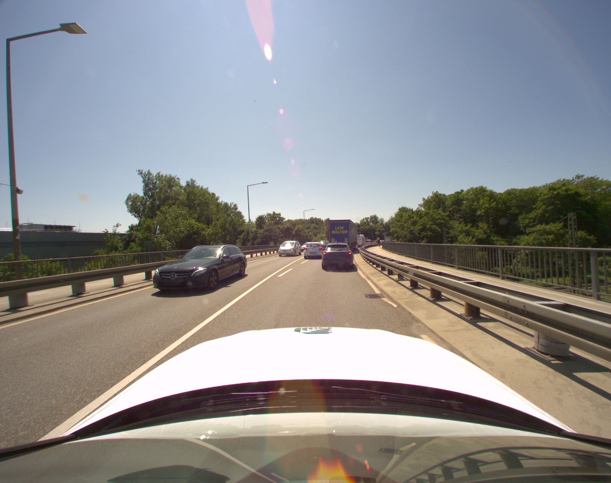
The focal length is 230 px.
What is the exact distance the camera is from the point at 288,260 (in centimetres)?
1932

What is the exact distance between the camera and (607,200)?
61620 millimetres

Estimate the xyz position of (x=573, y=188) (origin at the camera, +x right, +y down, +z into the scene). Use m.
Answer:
(66.65, -12.96, 55.80)

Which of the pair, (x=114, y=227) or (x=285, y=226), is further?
(x=114, y=227)

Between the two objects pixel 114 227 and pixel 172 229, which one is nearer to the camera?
pixel 172 229

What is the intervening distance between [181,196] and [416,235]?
221ft

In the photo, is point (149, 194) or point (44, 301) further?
point (149, 194)

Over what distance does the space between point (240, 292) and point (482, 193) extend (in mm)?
83745

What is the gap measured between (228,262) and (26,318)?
4.85 meters

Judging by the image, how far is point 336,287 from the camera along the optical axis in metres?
7.57

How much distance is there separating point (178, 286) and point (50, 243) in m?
110

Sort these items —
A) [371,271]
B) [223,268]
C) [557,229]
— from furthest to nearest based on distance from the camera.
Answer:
[557,229] > [371,271] > [223,268]

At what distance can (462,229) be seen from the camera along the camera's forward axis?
57.1 m

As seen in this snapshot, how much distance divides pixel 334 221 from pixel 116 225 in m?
76.6

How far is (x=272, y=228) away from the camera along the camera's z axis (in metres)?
50.9

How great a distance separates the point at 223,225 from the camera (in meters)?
60.1

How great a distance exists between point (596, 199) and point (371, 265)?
8642 centimetres

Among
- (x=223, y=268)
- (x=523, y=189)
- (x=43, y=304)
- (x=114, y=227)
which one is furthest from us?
(x=114, y=227)

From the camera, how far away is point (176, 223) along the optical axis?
51.3m

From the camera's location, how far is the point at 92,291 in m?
7.26

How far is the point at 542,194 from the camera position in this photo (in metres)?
61.0

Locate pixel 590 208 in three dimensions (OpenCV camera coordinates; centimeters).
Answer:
(7055, -813, 5532)

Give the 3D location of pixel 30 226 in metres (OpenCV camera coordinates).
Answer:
(-92.98, -5.08, 79.40)
